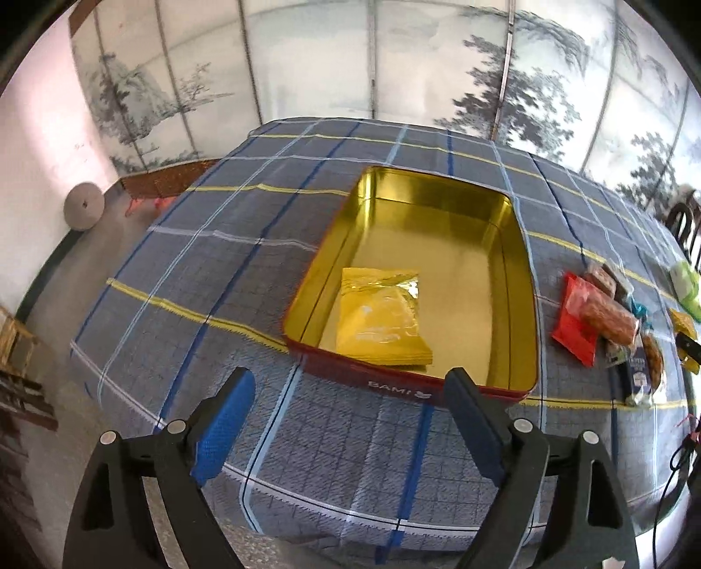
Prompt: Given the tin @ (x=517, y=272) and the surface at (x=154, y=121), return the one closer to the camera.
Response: the tin @ (x=517, y=272)

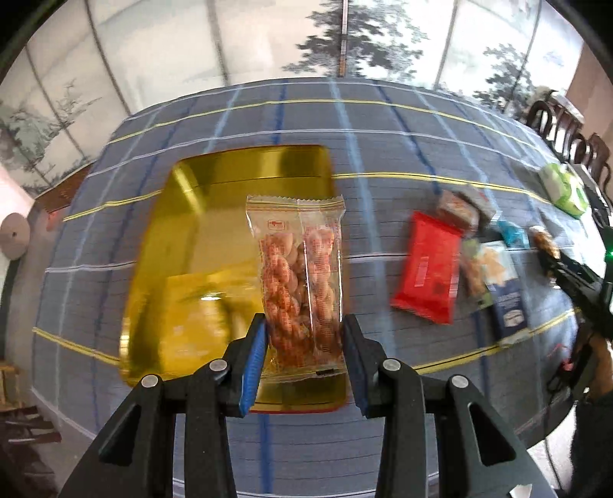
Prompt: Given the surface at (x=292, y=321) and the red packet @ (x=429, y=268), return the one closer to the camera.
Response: the surface at (x=292, y=321)

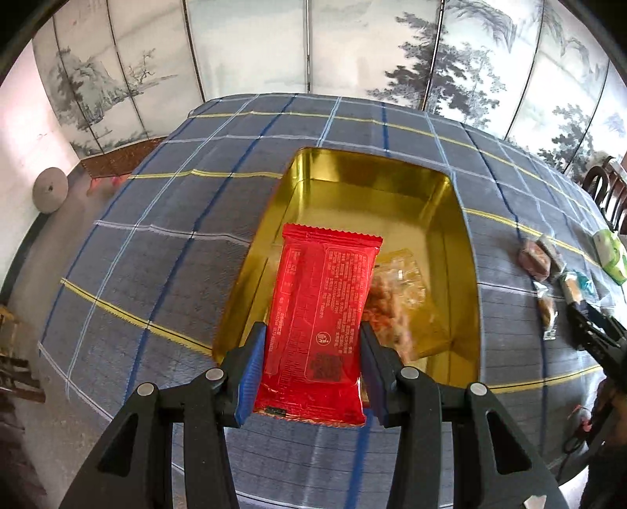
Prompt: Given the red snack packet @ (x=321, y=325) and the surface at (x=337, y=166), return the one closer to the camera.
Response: the red snack packet @ (x=321, y=325)

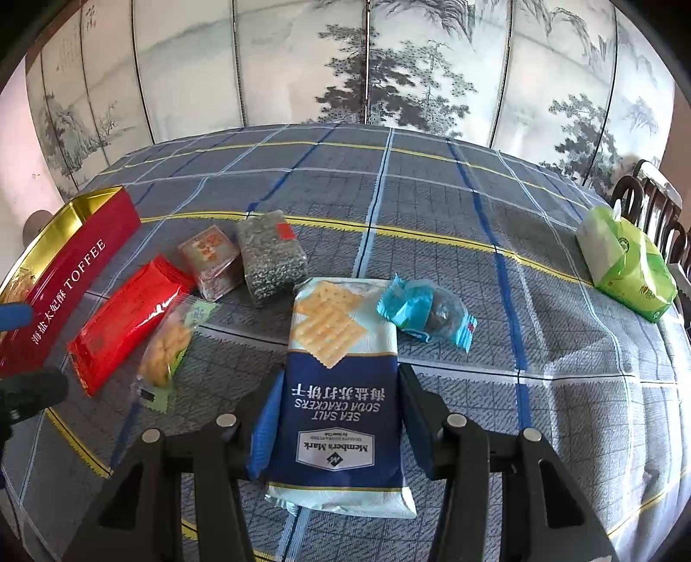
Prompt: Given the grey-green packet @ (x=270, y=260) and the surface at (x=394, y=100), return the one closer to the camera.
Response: the grey-green packet @ (x=270, y=260)

